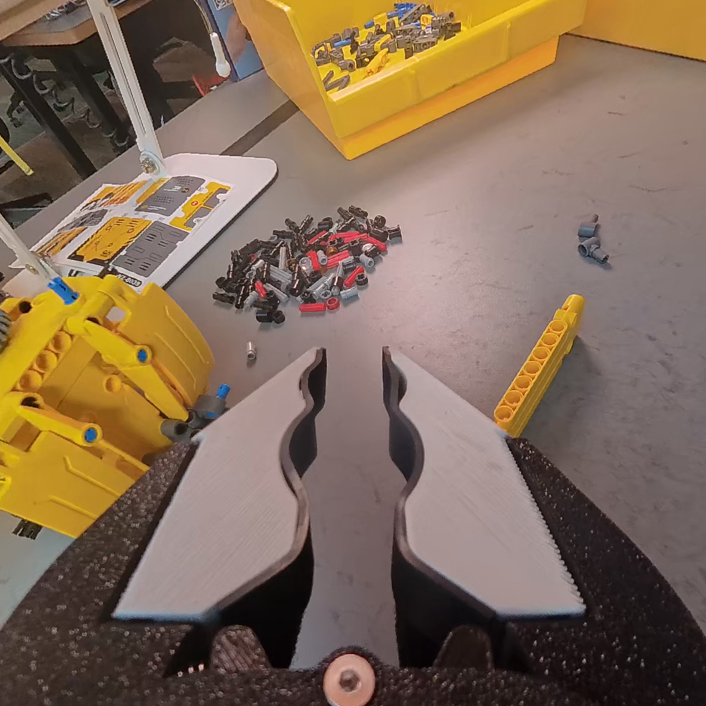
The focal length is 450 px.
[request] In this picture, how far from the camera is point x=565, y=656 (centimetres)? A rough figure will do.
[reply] 5 centimetres.
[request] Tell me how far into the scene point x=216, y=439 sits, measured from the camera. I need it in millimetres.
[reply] The depth is 95 millimetres.
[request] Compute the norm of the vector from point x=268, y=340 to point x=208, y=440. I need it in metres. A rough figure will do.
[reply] They're about 0.18 metres apart.
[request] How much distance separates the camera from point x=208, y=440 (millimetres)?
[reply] 94 millimetres.
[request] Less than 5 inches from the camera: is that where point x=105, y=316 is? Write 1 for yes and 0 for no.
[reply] 0
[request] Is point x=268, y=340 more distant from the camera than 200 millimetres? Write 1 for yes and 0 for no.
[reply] 1
